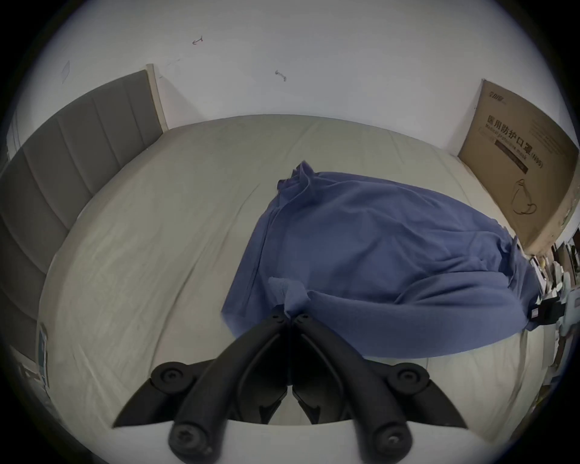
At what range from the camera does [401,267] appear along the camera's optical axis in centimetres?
16.7

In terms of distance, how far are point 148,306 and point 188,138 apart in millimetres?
535

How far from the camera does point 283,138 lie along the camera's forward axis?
393 mm

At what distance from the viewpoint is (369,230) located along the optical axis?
0.645 ft

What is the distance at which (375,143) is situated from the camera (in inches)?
16.13

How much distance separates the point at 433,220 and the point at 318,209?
188mm

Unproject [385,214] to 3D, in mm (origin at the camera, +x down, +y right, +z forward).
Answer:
(-24, 130, 210)

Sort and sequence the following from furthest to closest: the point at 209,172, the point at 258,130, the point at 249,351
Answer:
the point at 258,130 → the point at 209,172 → the point at 249,351

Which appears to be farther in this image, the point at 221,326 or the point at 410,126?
the point at 410,126

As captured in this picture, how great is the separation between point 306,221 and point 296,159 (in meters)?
0.170

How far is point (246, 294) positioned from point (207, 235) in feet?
0.319

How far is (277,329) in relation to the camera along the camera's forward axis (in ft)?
0.262

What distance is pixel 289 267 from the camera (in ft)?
0.568

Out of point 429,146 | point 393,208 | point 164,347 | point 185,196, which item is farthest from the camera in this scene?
point 429,146

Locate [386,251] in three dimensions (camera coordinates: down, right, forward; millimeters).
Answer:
(22, 113, 181)

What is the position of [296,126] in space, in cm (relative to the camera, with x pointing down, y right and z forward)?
(-33.1, 2.0, 46.7)

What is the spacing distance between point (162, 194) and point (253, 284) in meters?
0.258

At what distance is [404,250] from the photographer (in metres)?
0.181

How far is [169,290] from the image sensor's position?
153 millimetres

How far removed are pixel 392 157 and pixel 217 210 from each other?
0.416m

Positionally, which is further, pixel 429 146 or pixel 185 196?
pixel 429 146

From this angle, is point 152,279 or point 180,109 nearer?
point 152,279

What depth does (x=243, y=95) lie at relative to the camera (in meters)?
0.525
